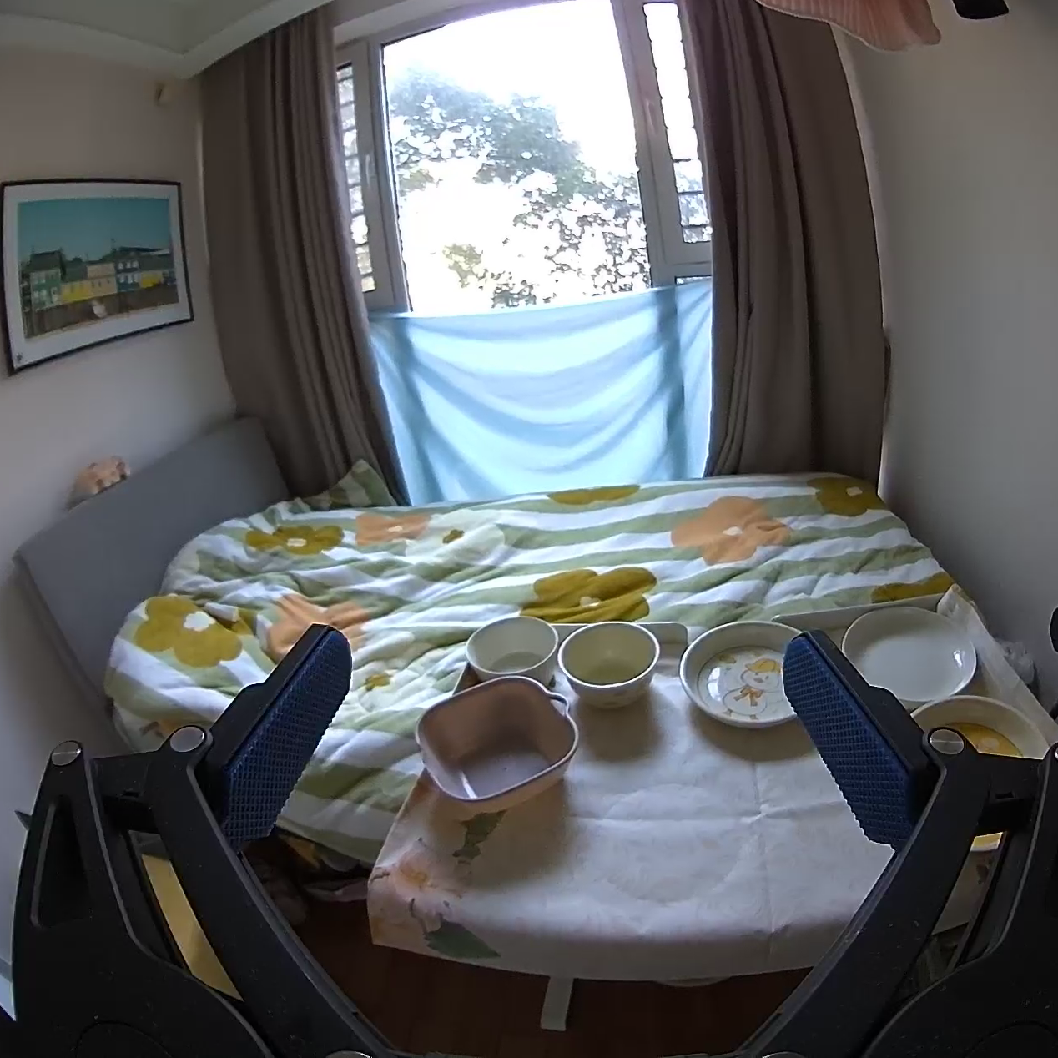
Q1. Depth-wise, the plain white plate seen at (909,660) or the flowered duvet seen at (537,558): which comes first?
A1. plain white plate

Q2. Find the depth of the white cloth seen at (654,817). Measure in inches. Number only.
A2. 15.5

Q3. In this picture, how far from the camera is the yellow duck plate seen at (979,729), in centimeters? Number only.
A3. 37.0

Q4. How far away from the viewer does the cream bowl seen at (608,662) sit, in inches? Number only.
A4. 22.8

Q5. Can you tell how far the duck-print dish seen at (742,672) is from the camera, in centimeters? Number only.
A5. 55.0

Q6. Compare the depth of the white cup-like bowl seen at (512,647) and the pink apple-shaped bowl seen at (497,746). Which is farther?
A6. white cup-like bowl

